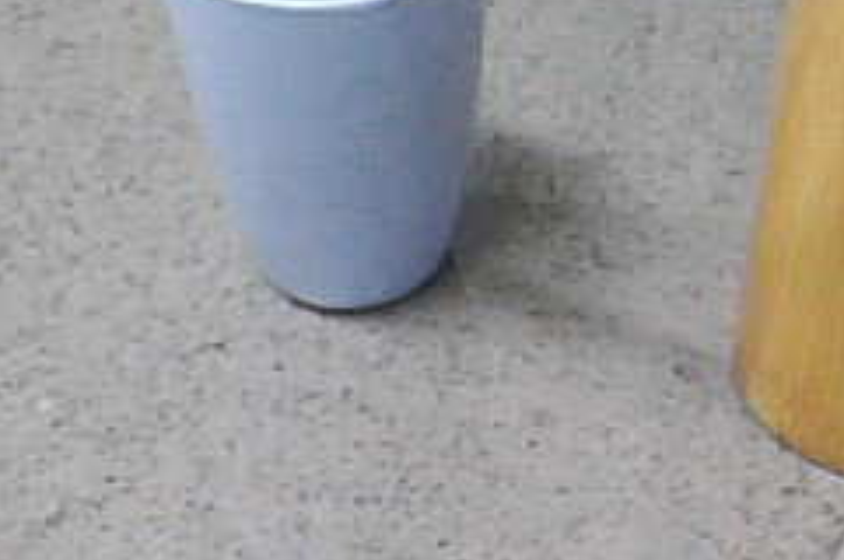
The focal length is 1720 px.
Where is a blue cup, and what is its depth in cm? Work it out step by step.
Pixel: (337, 96)
Edges: (187, 61), (478, 61)
Size in the image = 478 − 187 = 291 px
Actual size ≈ 6.7 cm
Distance = focal length × actual size ÷ size in the image = 1720 × 6.7 ÷ 291 = 39.6 cm
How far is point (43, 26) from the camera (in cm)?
54.4
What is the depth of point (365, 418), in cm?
43.0
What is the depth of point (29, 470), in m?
0.420
